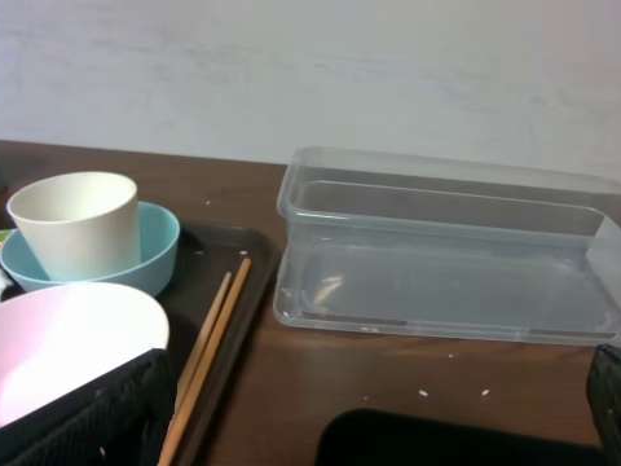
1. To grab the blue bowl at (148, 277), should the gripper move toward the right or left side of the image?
left
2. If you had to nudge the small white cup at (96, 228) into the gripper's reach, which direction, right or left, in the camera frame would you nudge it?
right
